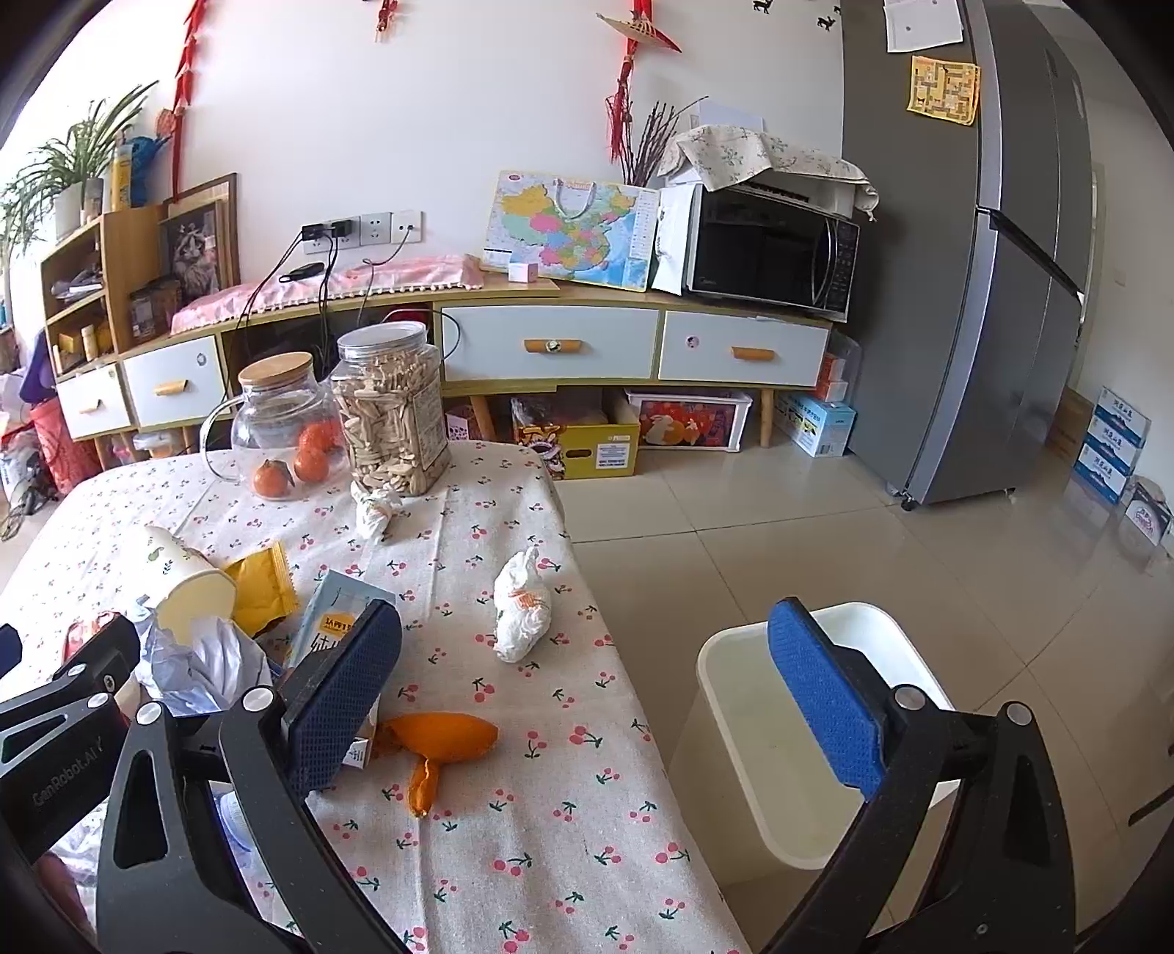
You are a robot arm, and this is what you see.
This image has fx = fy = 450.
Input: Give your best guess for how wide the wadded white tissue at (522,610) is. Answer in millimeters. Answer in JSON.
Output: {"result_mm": 38}
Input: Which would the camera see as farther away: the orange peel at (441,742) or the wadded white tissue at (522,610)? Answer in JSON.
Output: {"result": "wadded white tissue"}
